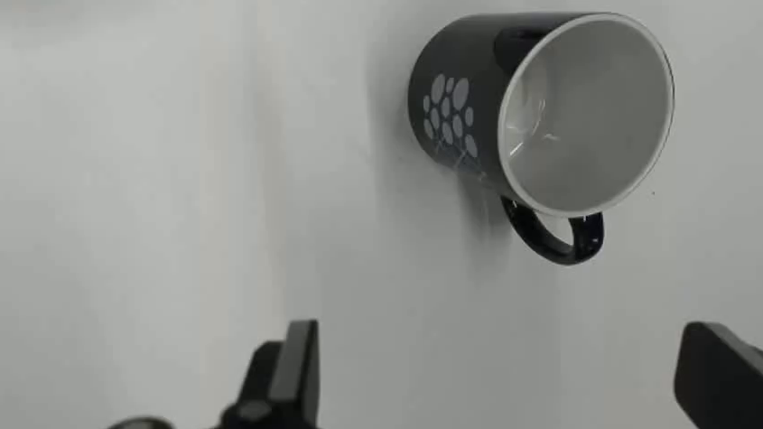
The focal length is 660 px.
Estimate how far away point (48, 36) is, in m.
0.291
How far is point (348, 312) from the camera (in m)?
0.380
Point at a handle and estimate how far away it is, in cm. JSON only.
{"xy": [567, 255], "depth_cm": 32.0}
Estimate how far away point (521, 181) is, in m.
0.352
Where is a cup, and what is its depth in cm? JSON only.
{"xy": [539, 86], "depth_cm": 36.8}
